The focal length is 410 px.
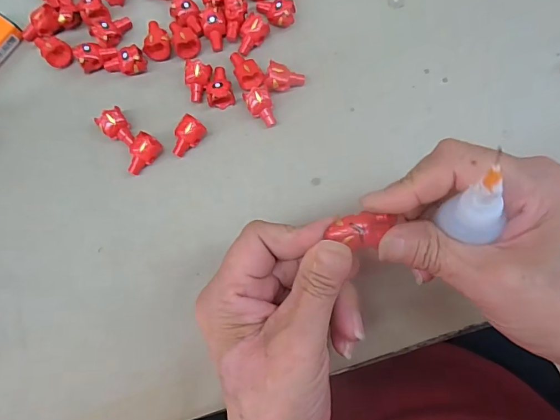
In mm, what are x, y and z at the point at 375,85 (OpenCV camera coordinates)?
(62, -82, 270)

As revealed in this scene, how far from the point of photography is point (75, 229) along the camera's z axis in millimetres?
258

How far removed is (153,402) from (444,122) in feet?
0.829

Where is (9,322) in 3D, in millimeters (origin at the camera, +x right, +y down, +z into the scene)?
(-163, 68, 252)

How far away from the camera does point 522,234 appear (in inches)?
6.39

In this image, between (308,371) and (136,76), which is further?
(136,76)

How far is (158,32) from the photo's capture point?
26.7 cm

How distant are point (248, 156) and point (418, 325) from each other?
0.152m

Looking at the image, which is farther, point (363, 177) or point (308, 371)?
point (363, 177)

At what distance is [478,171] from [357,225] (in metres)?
0.056

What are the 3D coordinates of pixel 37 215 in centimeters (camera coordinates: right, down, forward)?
(-14.9, 0.3, 25.8)

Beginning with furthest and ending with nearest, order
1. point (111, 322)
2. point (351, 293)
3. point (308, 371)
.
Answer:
point (111, 322)
point (351, 293)
point (308, 371)

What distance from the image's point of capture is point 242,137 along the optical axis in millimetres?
269

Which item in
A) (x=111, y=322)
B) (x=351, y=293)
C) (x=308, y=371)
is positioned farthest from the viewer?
(x=111, y=322)

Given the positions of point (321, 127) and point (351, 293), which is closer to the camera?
point (351, 293)

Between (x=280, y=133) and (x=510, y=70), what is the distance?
0.156 m

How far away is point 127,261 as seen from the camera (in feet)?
0.852

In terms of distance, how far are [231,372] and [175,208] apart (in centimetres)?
11.7

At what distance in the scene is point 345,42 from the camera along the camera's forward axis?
0.275 m

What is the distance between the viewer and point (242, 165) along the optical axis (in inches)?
10.44

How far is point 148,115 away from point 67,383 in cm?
17.4

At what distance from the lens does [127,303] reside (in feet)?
0.846

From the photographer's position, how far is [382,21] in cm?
27.7
